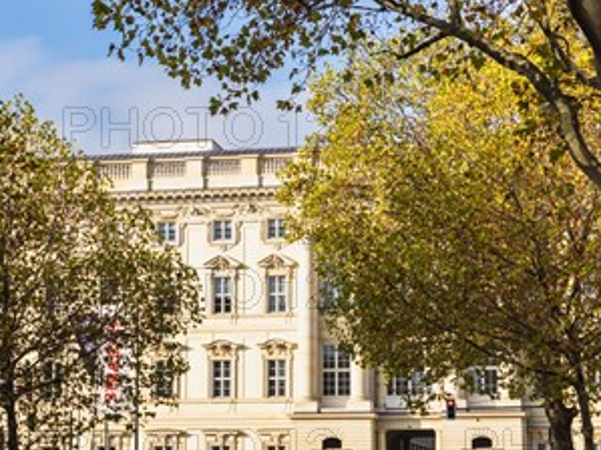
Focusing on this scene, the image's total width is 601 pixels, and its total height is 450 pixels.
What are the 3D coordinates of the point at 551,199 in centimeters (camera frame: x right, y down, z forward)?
(617, -62, 3743)

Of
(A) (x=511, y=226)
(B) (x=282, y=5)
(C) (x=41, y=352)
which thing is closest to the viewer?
(B) (x=282, y=5)

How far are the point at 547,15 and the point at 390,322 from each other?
775 inches

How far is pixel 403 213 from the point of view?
127 feet

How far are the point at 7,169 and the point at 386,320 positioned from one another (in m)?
12.1

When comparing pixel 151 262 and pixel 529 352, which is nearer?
pixel 529 352

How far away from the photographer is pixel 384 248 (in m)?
39.6

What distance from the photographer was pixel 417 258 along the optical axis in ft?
125

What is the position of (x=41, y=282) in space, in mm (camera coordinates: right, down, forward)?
(-7484, 1654, 43626)

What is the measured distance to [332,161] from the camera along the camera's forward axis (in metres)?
46.9

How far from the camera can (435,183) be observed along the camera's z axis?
124ft

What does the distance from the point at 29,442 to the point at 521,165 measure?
1936 centimetres

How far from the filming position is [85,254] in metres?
46.8

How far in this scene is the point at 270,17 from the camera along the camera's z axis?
57.2 ft

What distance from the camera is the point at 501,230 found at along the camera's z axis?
121 ft

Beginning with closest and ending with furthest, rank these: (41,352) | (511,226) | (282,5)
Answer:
(282,5)
(511,226)
(41,352)

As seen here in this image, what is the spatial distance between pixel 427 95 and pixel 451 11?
27.6 m

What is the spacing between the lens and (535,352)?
36453mm

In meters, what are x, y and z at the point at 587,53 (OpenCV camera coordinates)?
(6.35, -3.80, 33.59)

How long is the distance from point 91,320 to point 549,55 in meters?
29.5

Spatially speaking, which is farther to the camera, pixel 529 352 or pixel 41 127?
pixel 41 127

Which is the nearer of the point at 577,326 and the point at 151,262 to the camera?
the point at 577,326

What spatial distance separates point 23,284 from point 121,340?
446 cm
